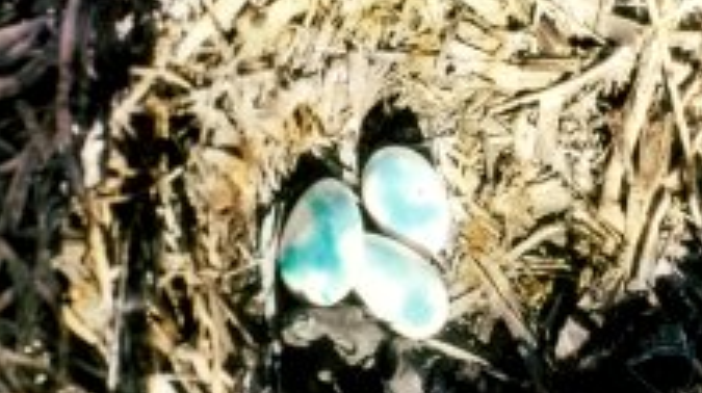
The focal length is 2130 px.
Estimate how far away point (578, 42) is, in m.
0.529
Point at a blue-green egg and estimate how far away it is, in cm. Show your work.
Location: (322, 244)
Edges: (316, 304), (332, 179)
Apparent size = √((332 - 316)² + (304 - 179)²) = 126 px
True size ≈ 3.0 cm
Depth = focal length · true size / apparent size = 2130 · 3.0 / 126 = 50.7 cm
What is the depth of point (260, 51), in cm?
50.9
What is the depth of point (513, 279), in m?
0.549
